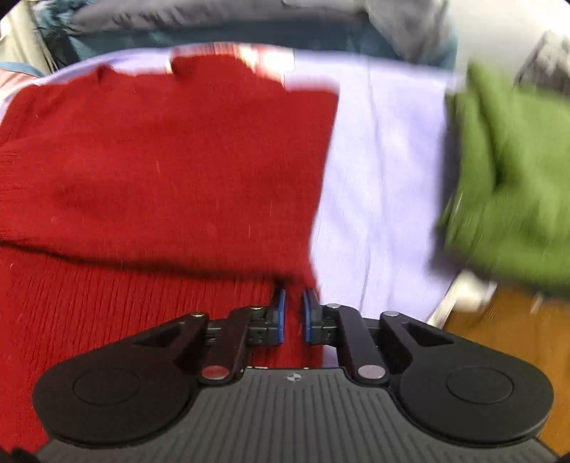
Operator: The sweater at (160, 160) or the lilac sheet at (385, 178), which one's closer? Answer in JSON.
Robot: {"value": "sweater"}
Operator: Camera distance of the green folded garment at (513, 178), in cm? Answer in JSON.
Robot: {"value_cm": 15.7}
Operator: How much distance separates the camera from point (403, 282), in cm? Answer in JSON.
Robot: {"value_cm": 18.9}
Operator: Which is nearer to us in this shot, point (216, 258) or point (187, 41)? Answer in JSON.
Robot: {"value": "point (216, 258)"}
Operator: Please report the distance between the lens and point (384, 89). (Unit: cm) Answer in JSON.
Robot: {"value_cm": 29.9}
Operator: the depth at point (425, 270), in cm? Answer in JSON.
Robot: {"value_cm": 19.5}
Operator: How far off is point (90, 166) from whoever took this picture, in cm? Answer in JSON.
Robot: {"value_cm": 17.6}
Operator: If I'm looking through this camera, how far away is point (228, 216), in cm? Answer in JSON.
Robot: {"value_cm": 17.7}
